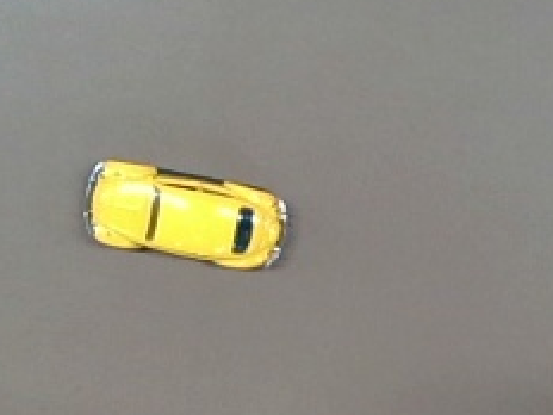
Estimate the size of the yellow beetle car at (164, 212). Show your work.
True span ≈ 10.9 cm
Endpoints: (87, 198), (284, 234)
Span in the image = √((284 - 87)² + (234 - 198)²) = 200 px
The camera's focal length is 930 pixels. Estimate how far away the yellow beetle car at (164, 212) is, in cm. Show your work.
Depth = focal length × true span / span in the image = 930 × 10.9 / 200 = 50.7 cm
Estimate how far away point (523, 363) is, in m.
0.550
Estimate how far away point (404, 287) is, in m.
0.540
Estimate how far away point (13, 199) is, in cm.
52.8
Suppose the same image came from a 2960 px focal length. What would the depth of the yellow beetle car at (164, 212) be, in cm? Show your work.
Depth = focal length × true span / span in the image = 2960 × 10.9 / 200 = 161.3 cm
